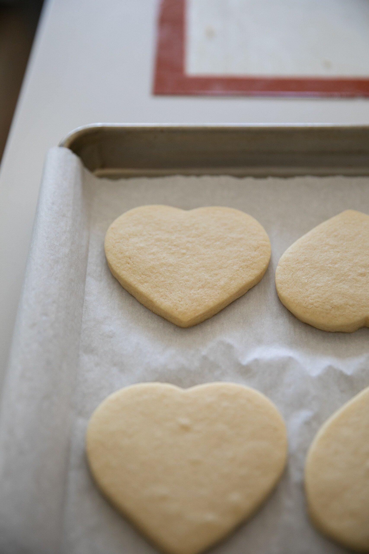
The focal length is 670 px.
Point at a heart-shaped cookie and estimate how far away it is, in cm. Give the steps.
Location: (186, 258)
Endpoints: (106, 257), (267, 260)
Size in pixels = sqrt((267 - 106)^2 + (260 - 257)^2) = 161 px
True size ≈ 8.3 cm
Depth = focal length * true size / size in pixels = 670 * 8.3 / 161 = 34.5 cm
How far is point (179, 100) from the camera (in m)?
0.443
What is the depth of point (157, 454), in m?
0.286
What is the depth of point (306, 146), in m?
0.382
